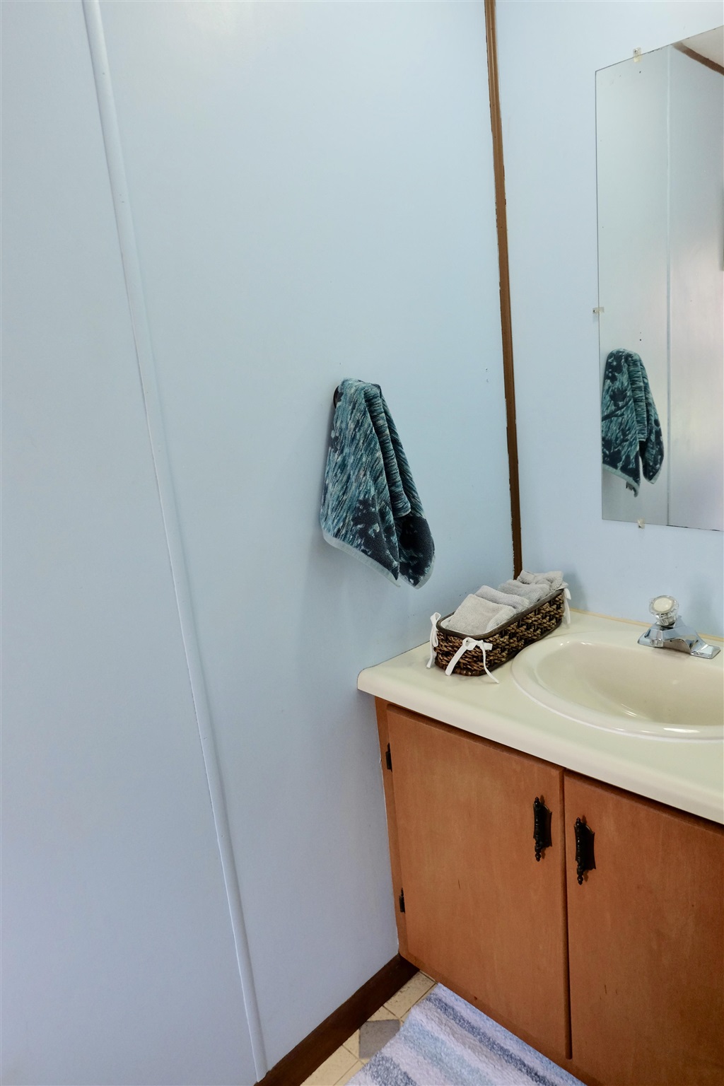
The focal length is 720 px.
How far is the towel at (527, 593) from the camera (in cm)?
167.0
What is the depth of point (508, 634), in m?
1.57
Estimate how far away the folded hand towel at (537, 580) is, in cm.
172.0
